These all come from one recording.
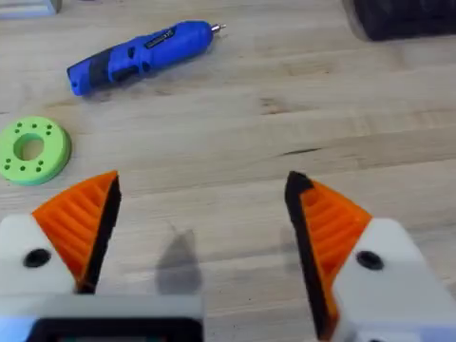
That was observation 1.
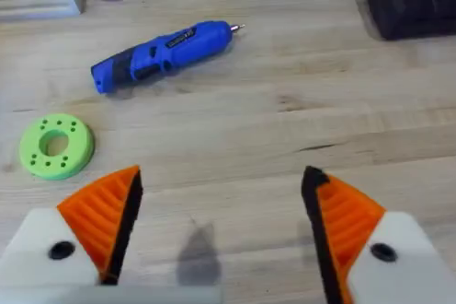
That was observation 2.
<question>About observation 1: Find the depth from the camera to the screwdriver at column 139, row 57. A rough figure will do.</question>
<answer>0.45m</answer>
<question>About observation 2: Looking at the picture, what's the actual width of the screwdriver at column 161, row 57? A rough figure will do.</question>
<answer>0.05m</answer>
